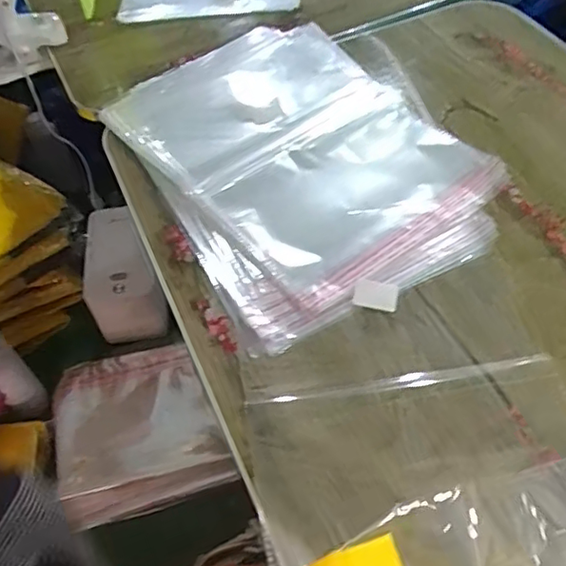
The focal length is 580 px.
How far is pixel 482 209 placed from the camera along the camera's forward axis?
23.69 inches

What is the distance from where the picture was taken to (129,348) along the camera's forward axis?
103.6cm

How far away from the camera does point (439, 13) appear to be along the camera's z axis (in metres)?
0.855

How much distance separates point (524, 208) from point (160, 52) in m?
0.535

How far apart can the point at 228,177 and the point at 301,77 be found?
216mm

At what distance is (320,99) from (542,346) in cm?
40.2

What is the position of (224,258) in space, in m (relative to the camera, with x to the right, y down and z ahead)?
(-0.057, -0.024, 0.574)

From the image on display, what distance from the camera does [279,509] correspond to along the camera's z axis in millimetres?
440

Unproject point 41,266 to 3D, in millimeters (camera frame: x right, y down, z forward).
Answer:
(-402, -27, 962)

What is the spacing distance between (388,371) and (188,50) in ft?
1.806

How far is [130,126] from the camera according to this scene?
0.691m

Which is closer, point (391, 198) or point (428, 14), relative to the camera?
point (391, 198)

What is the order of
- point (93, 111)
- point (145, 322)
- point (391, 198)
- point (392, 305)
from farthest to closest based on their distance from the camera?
point (145, 322), point (93, 111), point (391, 198), point (392, 305)

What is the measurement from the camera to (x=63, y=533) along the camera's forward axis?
0.341m

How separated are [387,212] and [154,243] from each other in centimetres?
24.4

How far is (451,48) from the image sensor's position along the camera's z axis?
2.595 ft

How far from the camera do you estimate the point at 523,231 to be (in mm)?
590

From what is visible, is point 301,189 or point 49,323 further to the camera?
point 49,323

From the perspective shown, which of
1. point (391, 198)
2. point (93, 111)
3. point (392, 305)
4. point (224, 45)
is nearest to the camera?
point (392, 305)

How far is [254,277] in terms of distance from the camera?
0.559 m

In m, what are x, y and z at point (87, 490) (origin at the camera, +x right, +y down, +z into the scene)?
(-0.292, 0.310, 0.865)

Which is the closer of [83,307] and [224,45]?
[224,45]

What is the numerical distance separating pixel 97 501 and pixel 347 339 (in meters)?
0.554
